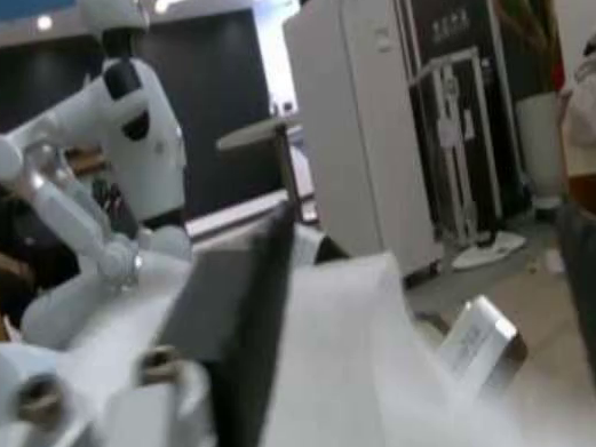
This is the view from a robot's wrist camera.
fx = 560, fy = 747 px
[request] Of point (519,178) and point (420,210), which one is farther from the camera? Use a full sentence.
[reply] Between point (420,210) and point (519,178), the more distant from the lens is point (519,178).
[request] Please tell me the depth of point (65,122) as seen from the camera. Use a full sentence.
[reply] In camera coordinates, point (65,122) has a depth of 1.8 metres.
[request] Can you tell how far point (577,372) is from the camera? Use a full sentence.
[reply] Seen from the camera, point (577,372) lies at a depth of 1.2 metres.
[request] What distance separates point (84,237) from the camera? Use a full sentence.
[reply] Seen from the camera, point (84,237) lies at a depth of 1.8 metres.
[request] From the camera's point of view, is point (460,169) more than 2 metres away? Reply YES or NO.
[reply] YES
[request] What is the depth value of point (516,252)? Use a full sentence.
[reply] The camera depth at point (516,252) is 2.4 metres.
[request] What is the true 3D distance from point (519,178) to point (420,210)? Use a full sentence.
[reply] The segment joining point (519,178) and point (420,210) has a length of 0.9 metres.
